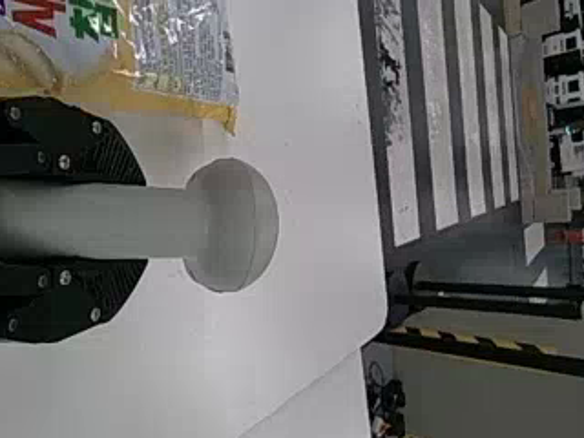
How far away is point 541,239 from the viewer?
280.73 inches

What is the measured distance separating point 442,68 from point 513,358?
268.5cm

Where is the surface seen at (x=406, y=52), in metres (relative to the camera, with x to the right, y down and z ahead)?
(0.769, -1.133, 2.719)

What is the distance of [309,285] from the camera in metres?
0.481

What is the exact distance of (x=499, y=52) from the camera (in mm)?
5043

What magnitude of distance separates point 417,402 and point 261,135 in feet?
7.556

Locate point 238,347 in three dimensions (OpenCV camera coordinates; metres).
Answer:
(-0.053, 0.127, 0.388)

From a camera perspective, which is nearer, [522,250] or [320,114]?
[320,114]

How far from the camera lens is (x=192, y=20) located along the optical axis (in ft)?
0.908

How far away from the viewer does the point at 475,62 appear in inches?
162.66

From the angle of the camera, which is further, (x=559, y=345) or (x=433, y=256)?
(x=433, y=256)

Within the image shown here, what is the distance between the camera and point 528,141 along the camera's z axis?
5.980 m

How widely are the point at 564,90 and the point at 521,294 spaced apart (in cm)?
703.1

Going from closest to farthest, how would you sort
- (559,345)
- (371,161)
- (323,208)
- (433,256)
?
(323,208)
(371,161)
(559,345)
(433,256)

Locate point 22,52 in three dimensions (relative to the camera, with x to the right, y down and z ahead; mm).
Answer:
(-142, -89, 200)

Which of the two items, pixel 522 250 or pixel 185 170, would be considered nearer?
pixel 185 170

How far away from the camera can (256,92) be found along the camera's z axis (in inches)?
16.62

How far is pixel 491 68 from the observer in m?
4.708

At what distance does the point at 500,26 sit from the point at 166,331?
244.35 inches

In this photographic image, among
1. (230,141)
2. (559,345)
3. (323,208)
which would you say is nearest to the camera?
(230,141)

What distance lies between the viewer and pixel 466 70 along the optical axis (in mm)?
3844

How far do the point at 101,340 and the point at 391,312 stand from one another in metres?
2.191

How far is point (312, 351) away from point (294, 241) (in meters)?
0.138
